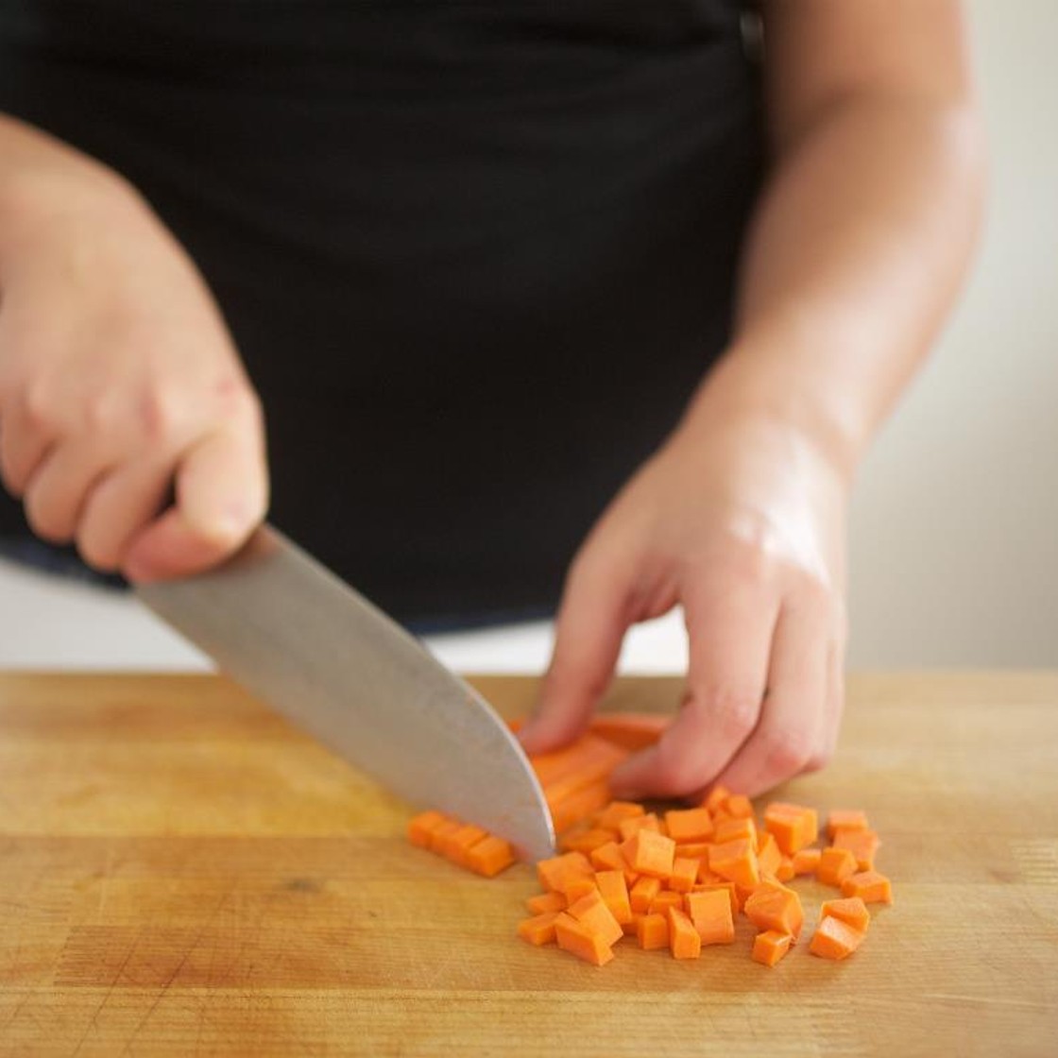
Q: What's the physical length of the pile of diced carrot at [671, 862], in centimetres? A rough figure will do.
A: 16 cm or so.
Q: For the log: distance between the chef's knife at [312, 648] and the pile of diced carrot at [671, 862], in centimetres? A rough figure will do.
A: Roughly 15 cm.
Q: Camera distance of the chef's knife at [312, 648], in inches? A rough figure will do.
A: That's 30 in.
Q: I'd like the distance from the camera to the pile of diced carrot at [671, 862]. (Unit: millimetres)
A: I'd say 687 mm.
